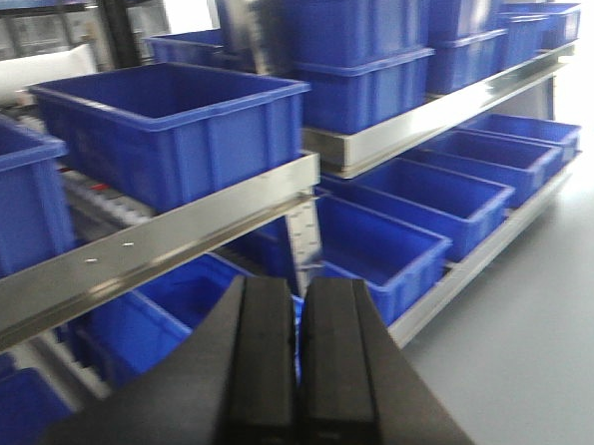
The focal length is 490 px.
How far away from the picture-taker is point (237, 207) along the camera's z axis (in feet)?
2.974

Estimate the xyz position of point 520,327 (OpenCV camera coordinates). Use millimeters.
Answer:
(716, 337, 1633)

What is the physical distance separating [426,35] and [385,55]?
20.7 cm

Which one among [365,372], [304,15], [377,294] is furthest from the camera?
[377,294]

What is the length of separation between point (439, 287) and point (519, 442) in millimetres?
445

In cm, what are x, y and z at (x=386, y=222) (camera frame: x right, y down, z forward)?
(29.2, -0.2, 161.6)

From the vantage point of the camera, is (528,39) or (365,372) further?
(528,39)

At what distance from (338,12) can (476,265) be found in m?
1.026

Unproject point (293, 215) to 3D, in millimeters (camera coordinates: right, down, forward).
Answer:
(-10, -18, 1169)

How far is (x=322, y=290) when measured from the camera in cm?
11.1

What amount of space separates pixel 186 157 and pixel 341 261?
0.943m

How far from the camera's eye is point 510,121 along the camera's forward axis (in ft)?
8.439

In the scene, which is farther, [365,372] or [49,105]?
[49,105]

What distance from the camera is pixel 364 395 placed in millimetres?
78

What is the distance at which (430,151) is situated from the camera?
7.017ft

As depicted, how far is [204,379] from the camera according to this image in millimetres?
79

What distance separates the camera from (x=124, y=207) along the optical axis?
812mm

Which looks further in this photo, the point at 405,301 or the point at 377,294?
the point at 405,301

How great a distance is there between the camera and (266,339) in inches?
3.79

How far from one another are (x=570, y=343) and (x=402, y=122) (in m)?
0.872

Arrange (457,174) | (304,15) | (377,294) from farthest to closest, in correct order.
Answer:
(457,174), (377,294), (304,15)

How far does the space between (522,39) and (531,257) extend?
2.817 ft

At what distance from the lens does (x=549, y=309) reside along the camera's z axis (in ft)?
5.591
